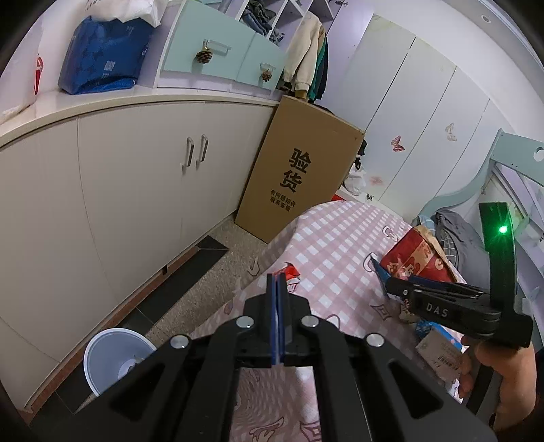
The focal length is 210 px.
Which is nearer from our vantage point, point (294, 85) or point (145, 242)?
point (145, 242)

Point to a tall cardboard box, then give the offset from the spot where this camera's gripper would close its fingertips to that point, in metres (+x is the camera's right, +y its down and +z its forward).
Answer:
(299, 170), offset (0.131, -0.321, 0.888)

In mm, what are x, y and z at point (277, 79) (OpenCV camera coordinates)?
(20, -781, 908)

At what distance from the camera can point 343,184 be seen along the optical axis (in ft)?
4.806

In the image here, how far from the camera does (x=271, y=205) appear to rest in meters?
1.169

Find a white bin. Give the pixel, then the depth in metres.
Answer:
[116, 357], 0.436 metres

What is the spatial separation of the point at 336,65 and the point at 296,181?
3.351 feet

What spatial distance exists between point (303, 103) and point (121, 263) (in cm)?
98.7

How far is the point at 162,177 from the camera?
54.5 cm

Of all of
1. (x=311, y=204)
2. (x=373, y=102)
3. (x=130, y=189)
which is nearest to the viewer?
(x=130, y=189)

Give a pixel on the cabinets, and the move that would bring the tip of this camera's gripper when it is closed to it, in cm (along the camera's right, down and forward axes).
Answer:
(136,190), offset (-36.8, -13.4, 34.0)

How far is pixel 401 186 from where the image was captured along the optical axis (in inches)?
57.57

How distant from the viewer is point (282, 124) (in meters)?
0.935

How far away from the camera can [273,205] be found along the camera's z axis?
3.823 ft

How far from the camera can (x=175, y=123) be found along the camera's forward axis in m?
0.465

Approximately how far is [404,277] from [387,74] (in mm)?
1636

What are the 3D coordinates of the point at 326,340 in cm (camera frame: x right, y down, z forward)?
(1.9, 4.1, 6.7)

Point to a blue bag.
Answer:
[102, 58]

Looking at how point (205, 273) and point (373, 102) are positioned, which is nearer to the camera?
point (205, 273)

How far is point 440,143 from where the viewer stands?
1.152 meters

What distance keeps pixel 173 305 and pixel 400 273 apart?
2.785 feet
